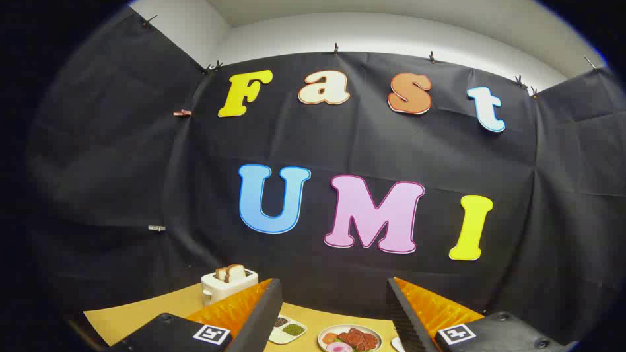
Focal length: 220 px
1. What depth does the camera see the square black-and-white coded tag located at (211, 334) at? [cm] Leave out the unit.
5
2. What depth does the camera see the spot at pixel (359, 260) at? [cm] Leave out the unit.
73
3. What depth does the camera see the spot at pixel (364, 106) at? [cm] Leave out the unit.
80
